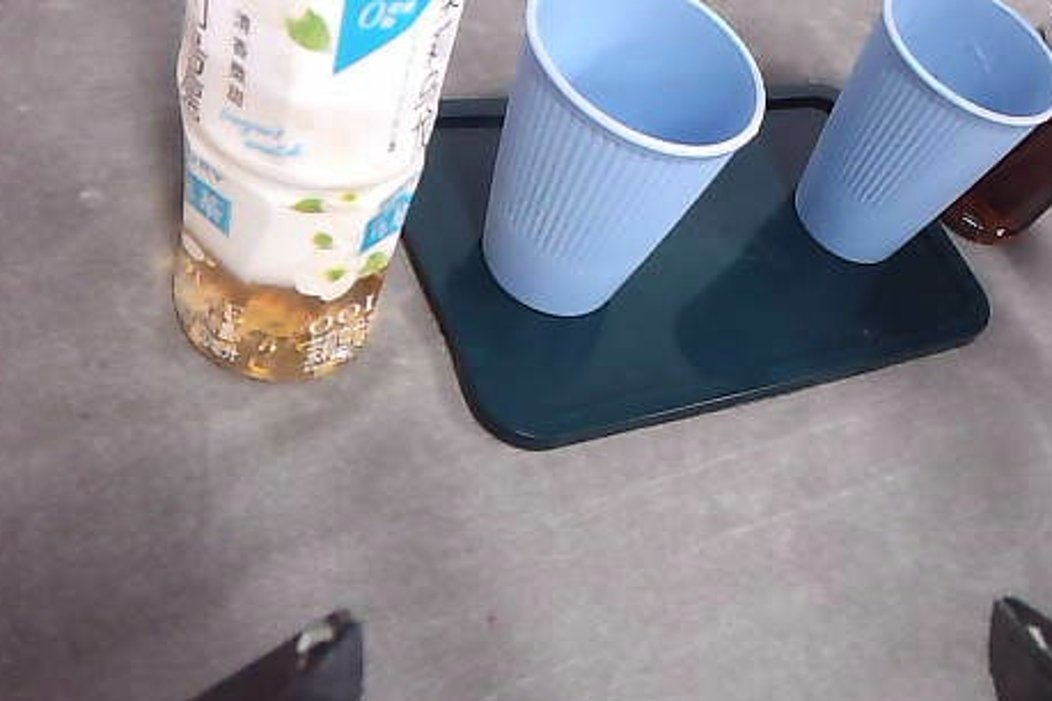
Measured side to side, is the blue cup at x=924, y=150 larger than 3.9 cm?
Yes
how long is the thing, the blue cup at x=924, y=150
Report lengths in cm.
12.2
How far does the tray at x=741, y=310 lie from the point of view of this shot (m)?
0.442
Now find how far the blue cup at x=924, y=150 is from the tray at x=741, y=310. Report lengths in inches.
3.9
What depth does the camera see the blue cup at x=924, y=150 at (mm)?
420
